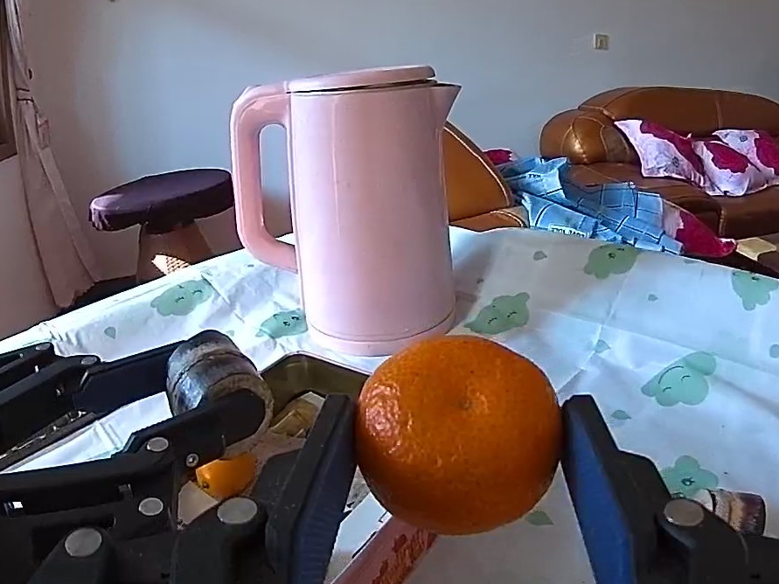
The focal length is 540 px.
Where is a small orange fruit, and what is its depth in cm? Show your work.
Position in the image: (456, 418)
Opposite edges: (357, 435), (561, 435)
Apparent span = 561 - 357 = 204 px
Real span ≈ 4.3 cm
Distance = focal length × real span / apparent span = 540 × 4.3 / 204 = 11.4 cm
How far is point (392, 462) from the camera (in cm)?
10.3
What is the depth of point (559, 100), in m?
2.769
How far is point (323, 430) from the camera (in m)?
0.099
